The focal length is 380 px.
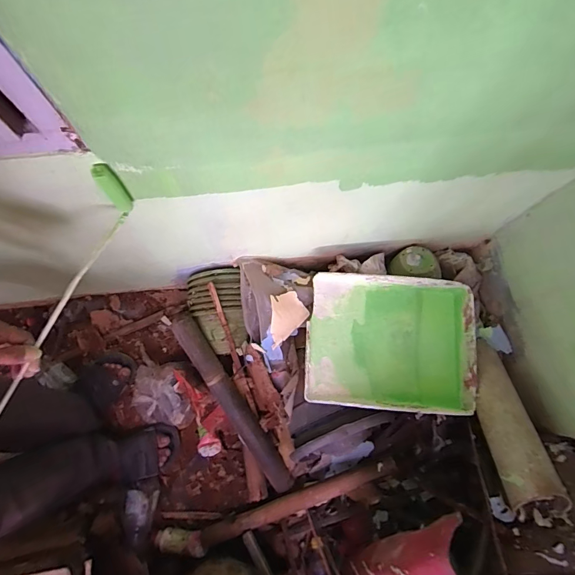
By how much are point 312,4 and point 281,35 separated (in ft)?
0.12

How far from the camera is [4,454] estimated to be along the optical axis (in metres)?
0.71

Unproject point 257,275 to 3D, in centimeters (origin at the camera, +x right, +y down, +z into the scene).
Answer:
(-7.1, -2.8, 89.5)

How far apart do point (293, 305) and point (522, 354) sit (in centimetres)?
53.0

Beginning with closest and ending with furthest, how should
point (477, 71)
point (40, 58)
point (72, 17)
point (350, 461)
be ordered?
point (72, 17) → point (40, 58) → point (477, 71) → point (350, 461)

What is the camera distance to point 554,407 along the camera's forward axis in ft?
2.53

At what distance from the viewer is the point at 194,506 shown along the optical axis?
96.7 centimetres

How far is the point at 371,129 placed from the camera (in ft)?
1.54

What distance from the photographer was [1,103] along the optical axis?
1.184ft

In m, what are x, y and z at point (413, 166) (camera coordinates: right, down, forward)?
(0.189, -0.182, 0.577)

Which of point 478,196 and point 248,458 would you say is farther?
point 248,458

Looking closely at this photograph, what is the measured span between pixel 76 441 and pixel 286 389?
0.49 m

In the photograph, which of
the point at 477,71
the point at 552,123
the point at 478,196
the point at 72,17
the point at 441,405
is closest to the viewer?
the point at 72,17

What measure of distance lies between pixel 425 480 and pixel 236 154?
2.795 feet

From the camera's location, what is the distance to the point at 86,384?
3.198 feet

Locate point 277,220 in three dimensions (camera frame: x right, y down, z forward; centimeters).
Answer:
(-1.8, -12.6, 71.9)

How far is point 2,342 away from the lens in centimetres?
46.3

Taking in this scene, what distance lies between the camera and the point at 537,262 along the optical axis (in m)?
0.81

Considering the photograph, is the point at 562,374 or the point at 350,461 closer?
the point at 562,374

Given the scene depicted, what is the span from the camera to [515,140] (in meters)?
0.53

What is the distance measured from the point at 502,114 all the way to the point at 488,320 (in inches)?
25.26

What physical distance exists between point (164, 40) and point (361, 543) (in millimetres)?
980

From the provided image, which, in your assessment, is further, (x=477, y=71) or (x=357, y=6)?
(x=477, y=71)
